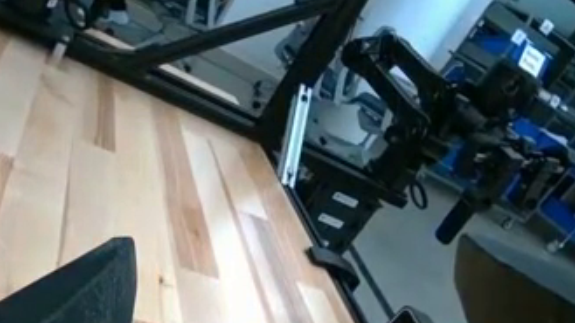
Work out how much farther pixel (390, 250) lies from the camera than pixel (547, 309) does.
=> about 3481 mm
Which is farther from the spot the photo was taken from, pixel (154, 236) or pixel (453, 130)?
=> pixel (453, 130)
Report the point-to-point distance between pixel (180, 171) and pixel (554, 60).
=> about 5128 mm
